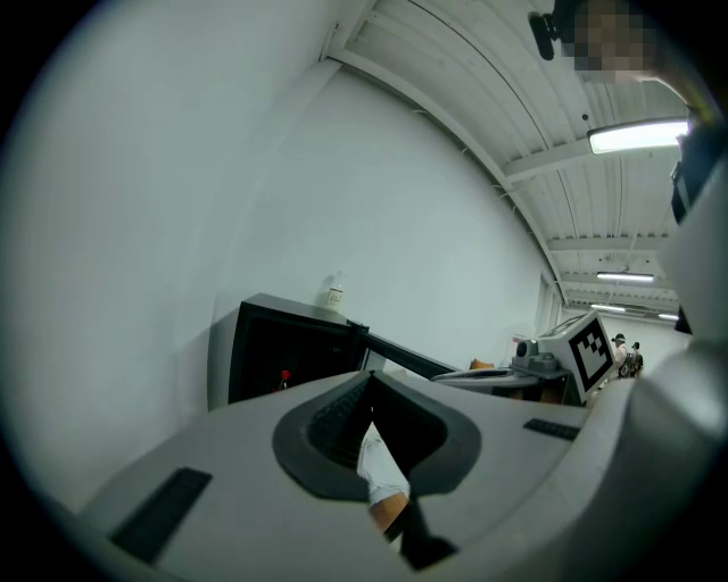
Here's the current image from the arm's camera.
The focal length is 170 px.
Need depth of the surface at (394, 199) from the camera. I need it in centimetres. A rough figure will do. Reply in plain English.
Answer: The z-distance from the camera to the surface at (394, 199) is 102 cm.
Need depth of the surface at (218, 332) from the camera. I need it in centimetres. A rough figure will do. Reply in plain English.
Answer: The z-distance from the camera to the surface at (218, 332) is 66 cm.
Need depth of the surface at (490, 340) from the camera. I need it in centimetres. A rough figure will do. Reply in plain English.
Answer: The z-distance from the camera to the surface at (490, 340) is 164 cm.
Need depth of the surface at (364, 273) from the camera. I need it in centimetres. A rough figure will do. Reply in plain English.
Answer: The z-distance from the camera to the surface at (364, 273) is 96 cm.
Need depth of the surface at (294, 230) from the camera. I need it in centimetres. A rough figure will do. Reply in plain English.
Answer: The z-distance from the camera to the surface at (294, 230) is 79 cm.
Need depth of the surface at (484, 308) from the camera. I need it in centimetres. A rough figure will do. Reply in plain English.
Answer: The z-distance from the camera to the surface at (484, 308) is 152 cm.
